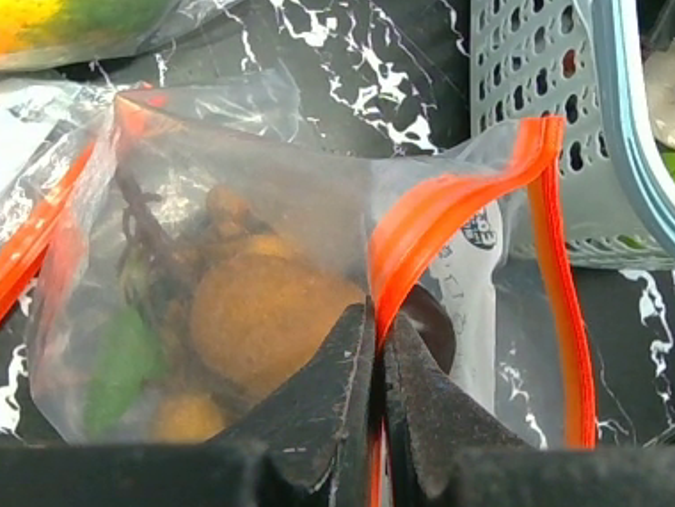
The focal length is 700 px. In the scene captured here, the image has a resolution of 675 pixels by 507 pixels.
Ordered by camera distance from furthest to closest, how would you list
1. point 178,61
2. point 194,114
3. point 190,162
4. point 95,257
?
point 178,61 > point 194,114 > point 95,257 > point 190,162

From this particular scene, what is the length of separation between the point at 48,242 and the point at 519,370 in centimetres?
26.8

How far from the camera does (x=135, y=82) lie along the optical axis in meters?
0.361

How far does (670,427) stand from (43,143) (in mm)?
409

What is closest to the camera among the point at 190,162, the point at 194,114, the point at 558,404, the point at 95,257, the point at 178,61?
the point at 190,162

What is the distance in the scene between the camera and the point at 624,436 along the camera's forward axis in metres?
0.434

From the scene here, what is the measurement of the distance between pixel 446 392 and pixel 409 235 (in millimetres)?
41

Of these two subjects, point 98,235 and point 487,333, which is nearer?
point 487,333

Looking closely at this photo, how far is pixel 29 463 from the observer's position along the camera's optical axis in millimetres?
34

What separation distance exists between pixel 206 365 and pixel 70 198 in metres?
0.124

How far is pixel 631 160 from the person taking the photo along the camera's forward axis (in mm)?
249

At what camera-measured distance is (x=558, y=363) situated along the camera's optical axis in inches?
16.72

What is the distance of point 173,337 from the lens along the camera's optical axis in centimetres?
26.6

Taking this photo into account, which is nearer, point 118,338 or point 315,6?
point 118,338

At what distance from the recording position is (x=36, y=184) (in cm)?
32.7

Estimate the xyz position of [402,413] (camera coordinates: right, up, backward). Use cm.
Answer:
(0.8, -2.0, -8.9)

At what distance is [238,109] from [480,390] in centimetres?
18.8

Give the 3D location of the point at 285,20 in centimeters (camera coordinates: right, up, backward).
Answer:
(-3.0, 13.3, -39.8)

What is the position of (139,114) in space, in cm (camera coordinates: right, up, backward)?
(-8.5, 6.0, -30.6)

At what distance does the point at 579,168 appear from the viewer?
303mm

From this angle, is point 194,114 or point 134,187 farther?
point 194,114

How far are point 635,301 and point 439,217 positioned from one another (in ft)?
1.208

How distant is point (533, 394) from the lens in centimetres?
41.6
